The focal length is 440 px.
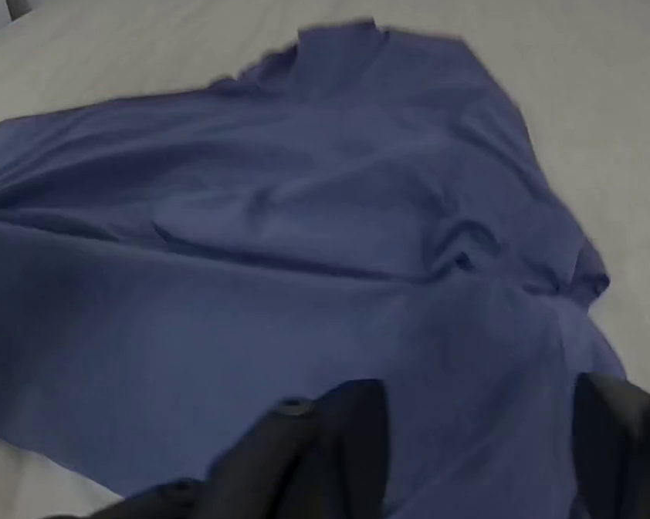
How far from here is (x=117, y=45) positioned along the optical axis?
1.783 feet

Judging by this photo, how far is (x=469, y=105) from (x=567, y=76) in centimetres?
12.2

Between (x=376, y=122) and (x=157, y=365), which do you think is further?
(x=376, y=122)

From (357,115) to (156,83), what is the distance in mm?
243

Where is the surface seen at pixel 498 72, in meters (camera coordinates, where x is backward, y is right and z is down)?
(-0.331, 0.142, -0.161)

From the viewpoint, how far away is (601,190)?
8.90 inches

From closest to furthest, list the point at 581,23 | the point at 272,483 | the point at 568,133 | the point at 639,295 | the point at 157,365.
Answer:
the point at 272,483
the point at 639,295
the point at 157,365
the point at 568,133
the point at 581,23

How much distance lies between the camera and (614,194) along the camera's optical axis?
221 millimetres

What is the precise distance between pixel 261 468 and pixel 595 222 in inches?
8.53

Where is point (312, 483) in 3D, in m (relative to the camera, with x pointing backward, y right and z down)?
(-0.092, -0.006, 0.049)

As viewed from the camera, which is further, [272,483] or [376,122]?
[376,122]

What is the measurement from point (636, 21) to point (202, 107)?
49.3 cm

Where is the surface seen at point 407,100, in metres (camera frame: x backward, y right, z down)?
(-0.295, 0.055, -0.113)

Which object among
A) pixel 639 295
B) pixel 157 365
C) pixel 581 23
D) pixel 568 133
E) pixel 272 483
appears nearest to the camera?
pixel 272 483

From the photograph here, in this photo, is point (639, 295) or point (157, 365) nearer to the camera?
point (639, 295)

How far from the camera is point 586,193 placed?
8.94 inches

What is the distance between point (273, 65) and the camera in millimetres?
350

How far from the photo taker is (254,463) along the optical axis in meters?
0.087

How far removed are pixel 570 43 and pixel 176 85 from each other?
40.0 centimetres

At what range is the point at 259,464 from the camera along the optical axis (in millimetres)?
87

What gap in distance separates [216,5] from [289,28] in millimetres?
212

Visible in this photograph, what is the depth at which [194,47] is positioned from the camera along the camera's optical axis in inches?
18.71

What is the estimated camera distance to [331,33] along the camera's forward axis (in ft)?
1.187
